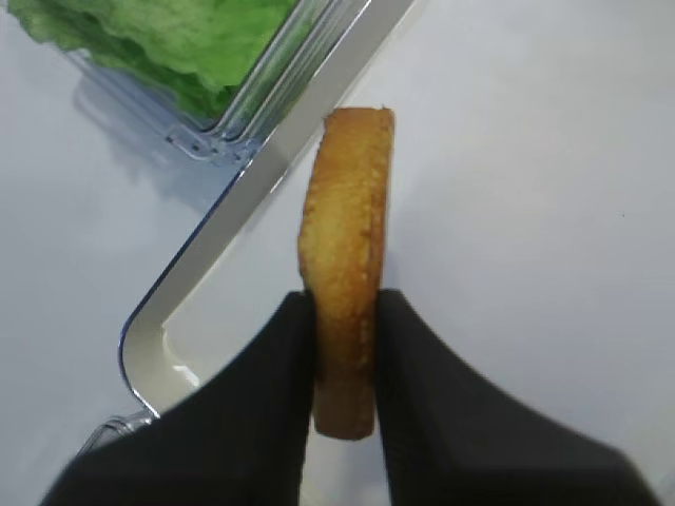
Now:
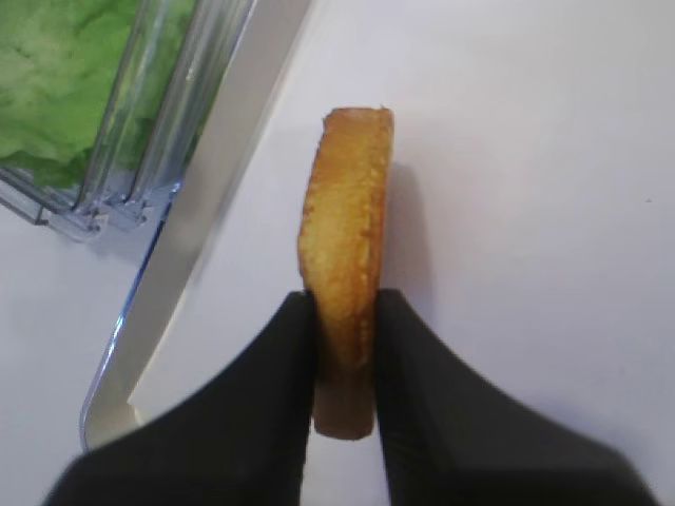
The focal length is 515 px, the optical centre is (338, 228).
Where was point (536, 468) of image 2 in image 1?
on the gripper
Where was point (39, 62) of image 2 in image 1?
[185, 18]
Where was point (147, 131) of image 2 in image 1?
[269, 86]
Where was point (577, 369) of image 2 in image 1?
[556, 338]
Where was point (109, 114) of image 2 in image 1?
[256, 63]
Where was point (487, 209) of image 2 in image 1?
[507, 203]
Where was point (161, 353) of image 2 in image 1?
[203, 287]
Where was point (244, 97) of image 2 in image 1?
[331, 83]
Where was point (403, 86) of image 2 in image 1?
[457, 100]
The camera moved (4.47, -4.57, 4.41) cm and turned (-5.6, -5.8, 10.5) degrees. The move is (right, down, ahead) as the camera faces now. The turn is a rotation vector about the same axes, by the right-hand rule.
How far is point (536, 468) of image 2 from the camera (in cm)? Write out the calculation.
In image 1: it moves with the camera, so can't triangulate
Depth ≈ 5.2 cm
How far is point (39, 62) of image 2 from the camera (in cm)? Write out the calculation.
In image 1: (185, 18)
Lens distortion: small
Corrected for the turn = (185, 18) rotated by (5.6, 5.8, -10.5) degrees = (194, -8)
Disparity in x = 194 − 39 = 155 px
Pixels from centre = 194 − 338 = -144 px
Depth = (focal length × move right − pixels from centre × move ahead) / disparity = (515 × 4.47 − (-144) × 4.41) / 155 = (2302.05 − (-635.04)) / 155 = 2937.09 / 155 = 18.9 cm
